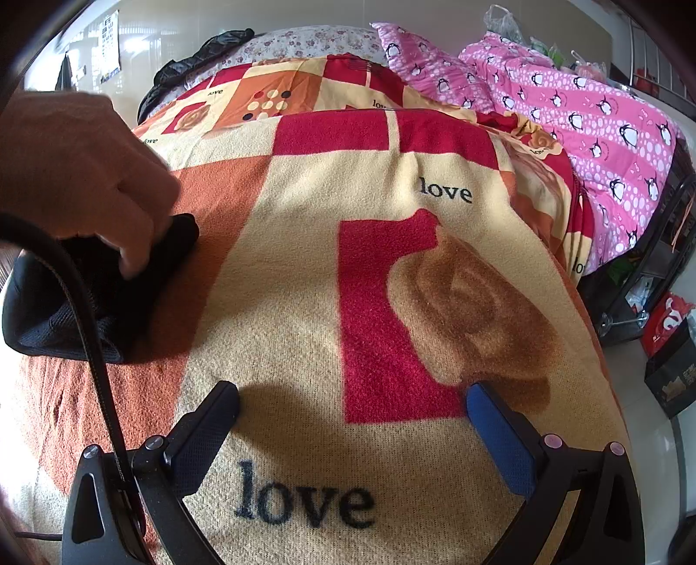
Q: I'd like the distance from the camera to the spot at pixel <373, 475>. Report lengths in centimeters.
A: ~9.3cm
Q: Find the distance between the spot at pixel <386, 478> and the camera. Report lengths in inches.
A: ~3.6in
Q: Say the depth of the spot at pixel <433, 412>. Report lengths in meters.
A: ~0.110m
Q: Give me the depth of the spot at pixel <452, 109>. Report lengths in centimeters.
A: ~65.4cm
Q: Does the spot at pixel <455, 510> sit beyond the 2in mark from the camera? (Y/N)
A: Y
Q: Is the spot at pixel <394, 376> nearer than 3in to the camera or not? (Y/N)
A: N
